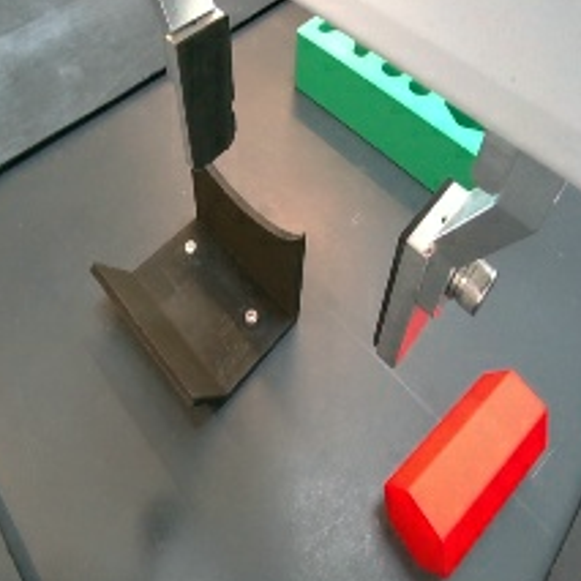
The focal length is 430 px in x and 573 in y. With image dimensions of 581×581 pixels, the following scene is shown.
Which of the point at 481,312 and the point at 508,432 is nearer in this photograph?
the point at 508,432

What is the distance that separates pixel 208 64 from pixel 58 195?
11.81 inches

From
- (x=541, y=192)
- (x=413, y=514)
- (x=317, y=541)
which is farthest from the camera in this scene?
(x=317, y=541)

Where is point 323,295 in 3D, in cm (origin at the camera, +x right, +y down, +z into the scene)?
(2.7, 0.4, 35.6)

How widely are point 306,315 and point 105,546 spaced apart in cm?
18.9

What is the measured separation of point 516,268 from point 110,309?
0.348 m

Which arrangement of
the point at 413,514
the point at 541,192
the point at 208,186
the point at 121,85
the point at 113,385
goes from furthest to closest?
the point at 121,85 > the point at 208,186 > the point at 113,385 > the point at 413,514 > the point at 541,192

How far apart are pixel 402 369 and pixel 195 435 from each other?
159 mm

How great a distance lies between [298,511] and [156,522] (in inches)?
3.60

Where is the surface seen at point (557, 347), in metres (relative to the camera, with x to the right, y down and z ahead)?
(0.213, 0.035, 0.345)

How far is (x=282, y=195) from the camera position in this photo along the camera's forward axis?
16.12 inches

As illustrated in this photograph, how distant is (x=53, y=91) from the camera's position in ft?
1.387

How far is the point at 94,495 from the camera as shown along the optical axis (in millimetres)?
270

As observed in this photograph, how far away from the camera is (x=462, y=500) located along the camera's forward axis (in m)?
0.238

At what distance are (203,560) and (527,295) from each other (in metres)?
0.304

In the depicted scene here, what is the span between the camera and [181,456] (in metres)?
0.285

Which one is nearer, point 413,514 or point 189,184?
point 413,514

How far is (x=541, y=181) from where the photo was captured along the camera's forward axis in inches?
3.34

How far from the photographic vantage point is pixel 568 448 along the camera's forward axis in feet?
1.000

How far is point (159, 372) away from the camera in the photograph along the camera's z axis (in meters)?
0.314

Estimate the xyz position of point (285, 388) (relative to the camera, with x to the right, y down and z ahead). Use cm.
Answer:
(-0.4, 5.5, 31.4)

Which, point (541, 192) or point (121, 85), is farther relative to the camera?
point (121, 85)

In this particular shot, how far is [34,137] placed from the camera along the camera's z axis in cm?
41.2
